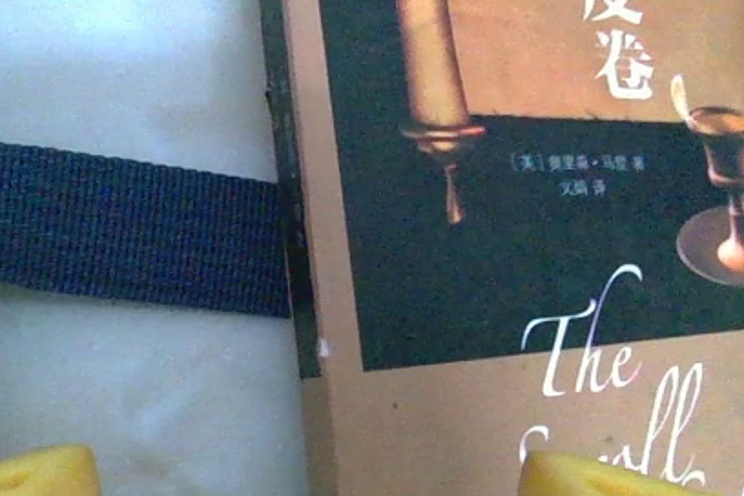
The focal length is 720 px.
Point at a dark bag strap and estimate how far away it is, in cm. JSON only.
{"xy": [61, 219], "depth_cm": 12.1}
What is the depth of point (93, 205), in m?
0.123
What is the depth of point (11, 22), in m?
0.128
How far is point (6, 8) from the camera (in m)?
0.129
